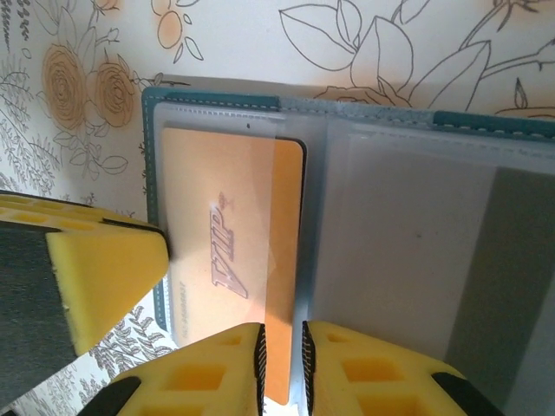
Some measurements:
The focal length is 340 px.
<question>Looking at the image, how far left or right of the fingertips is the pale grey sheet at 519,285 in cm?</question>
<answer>right by 4.5</answer>
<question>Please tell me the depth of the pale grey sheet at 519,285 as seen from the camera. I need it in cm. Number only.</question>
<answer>6.5</answer>
